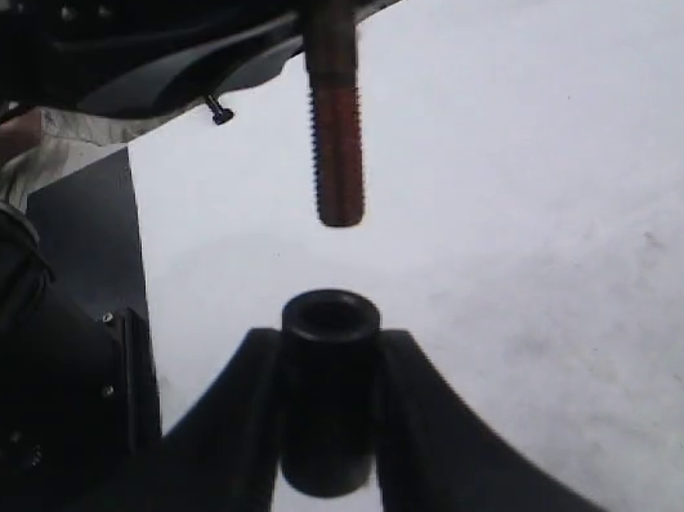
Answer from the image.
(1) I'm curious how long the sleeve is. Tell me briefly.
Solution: 3.7 cm or so.
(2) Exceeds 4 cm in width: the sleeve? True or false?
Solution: false
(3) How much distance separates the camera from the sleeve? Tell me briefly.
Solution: Roughly 10.6 cm from the viewpoint.
